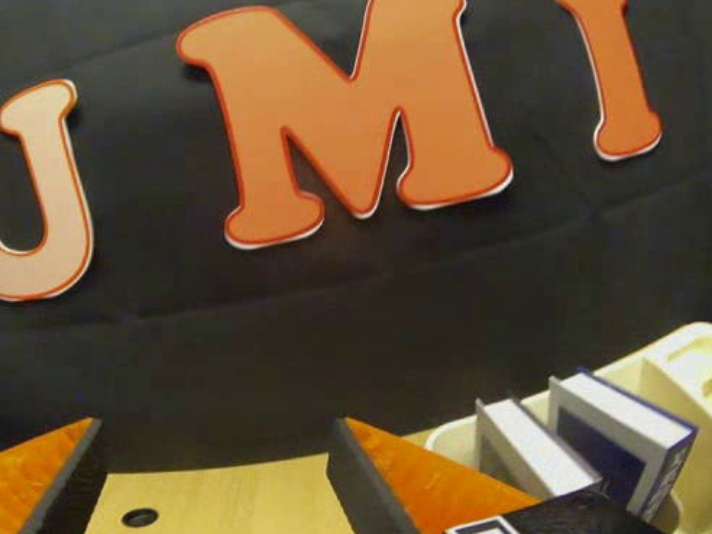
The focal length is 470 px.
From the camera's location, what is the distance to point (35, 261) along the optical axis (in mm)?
536

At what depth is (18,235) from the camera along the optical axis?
52.8 cm

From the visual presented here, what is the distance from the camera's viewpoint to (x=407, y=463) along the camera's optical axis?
127mm

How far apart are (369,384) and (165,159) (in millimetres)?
456

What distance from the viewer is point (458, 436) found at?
40.4cm

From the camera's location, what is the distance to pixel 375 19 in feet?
1.695

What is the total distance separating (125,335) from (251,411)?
22.7cm

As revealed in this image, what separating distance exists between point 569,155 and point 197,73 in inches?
21.00

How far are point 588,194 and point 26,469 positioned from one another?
2.373 ft

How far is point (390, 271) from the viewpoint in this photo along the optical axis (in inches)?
24.09

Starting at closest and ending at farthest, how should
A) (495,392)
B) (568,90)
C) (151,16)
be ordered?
(151,16), (568,90), (495,392)

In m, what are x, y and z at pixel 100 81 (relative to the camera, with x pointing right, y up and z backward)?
(-0.313, 0.271, -0.478)

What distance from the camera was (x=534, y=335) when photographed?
0.697 meters

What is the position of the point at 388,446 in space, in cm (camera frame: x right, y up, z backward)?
(1.4, -6.4, -13.7)

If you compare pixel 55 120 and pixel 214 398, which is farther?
pixel 214 398

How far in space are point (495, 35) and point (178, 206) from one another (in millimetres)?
517

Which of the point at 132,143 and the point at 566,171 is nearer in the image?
the point at 132,143

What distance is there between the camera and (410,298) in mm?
631

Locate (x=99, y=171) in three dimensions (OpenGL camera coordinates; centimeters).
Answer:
(-32.5, 13.9, -51.3)

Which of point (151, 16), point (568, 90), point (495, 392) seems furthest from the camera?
point (495, 392)

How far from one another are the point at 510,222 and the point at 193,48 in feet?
1.622

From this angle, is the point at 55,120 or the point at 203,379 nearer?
the point at 55,120

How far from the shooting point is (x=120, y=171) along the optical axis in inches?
20.40
